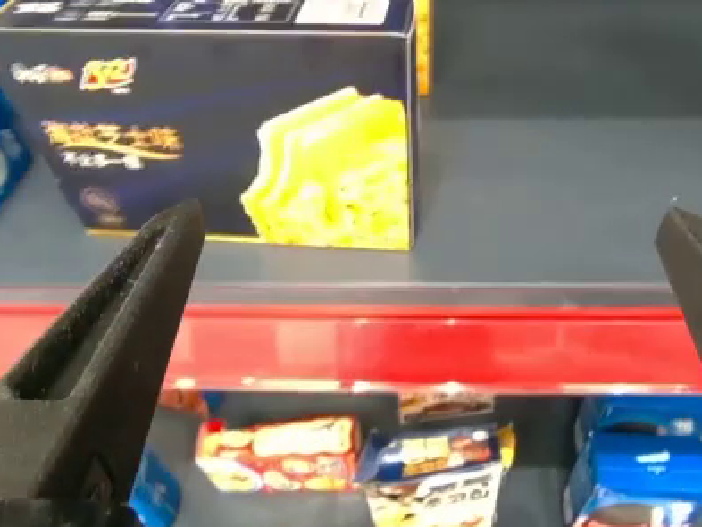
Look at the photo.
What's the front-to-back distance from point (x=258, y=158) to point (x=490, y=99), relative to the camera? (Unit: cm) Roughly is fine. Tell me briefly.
Just about 10cm.
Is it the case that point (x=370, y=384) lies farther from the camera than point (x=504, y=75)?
no
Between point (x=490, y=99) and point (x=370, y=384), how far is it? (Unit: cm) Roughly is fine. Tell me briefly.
Just about 18cm.
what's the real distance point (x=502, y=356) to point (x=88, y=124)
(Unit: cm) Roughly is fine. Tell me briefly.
That's roughly 20cm.
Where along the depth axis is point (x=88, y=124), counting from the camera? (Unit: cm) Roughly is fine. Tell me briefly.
I'd estimate 24cm.
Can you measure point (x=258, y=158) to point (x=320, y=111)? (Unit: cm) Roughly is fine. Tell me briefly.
Straight line: 4cm.
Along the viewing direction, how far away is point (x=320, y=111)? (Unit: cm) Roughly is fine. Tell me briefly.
Around 22cm.
